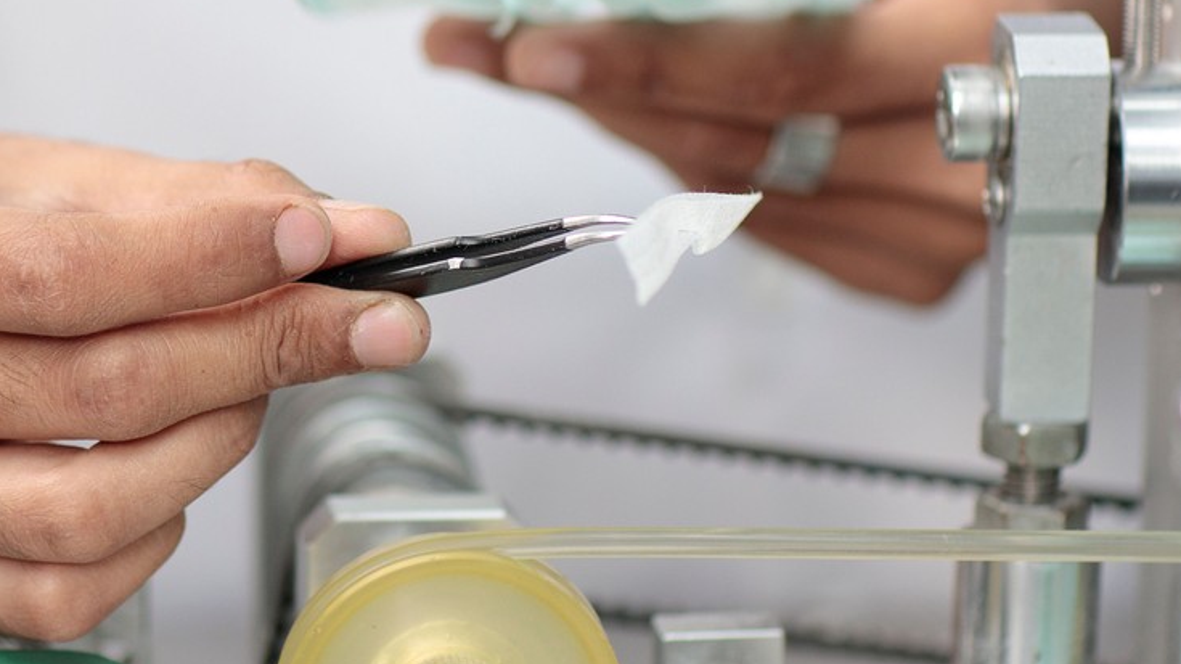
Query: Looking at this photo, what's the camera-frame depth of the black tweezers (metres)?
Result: 1.05 m
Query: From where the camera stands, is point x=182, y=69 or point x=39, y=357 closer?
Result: point x=39, y=357
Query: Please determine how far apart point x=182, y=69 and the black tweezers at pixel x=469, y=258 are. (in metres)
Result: 0.54 m
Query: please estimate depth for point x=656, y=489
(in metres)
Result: 1.53 m
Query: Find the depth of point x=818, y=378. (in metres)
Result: 1.55 m
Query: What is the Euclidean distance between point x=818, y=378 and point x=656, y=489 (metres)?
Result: 0.07 m
